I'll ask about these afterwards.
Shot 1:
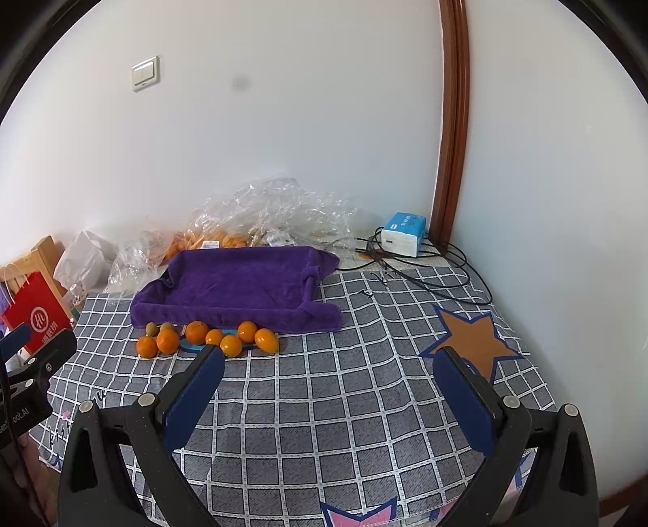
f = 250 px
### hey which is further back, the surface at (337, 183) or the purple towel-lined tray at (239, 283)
The surface at (337, 183)

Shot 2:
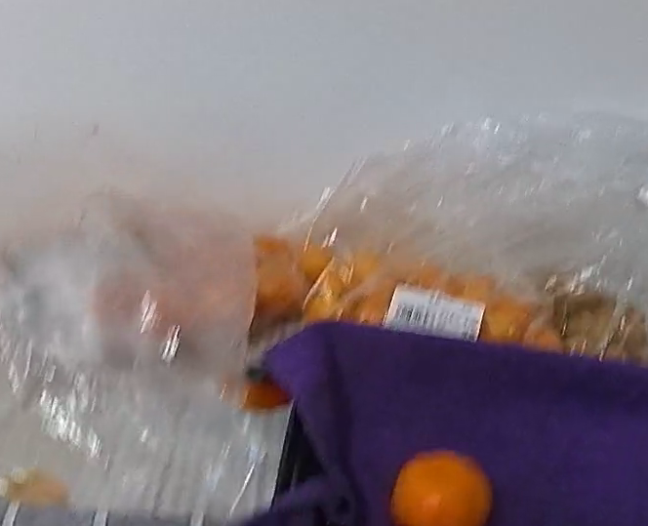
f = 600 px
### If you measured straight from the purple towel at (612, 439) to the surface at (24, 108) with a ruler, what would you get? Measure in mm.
Approximately 466 millimeters

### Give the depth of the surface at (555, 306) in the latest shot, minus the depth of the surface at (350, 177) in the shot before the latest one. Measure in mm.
-239 millimeters

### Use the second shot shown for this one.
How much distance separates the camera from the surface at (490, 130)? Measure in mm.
Approximately 367 millimeters

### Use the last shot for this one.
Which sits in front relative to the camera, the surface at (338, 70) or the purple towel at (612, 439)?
The purple towel at (612, 439)

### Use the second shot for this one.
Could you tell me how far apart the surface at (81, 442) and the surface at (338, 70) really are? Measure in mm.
Approximately 285 millimeters

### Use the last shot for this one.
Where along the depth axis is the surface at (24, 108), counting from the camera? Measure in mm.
Approximately 410 millimeters

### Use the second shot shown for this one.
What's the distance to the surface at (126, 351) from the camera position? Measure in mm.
Approximately 284 millimeters

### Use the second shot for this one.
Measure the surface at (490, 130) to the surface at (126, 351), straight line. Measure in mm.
Approximately 251 millimeters

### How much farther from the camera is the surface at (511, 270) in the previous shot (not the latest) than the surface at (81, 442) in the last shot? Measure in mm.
178 millimeters

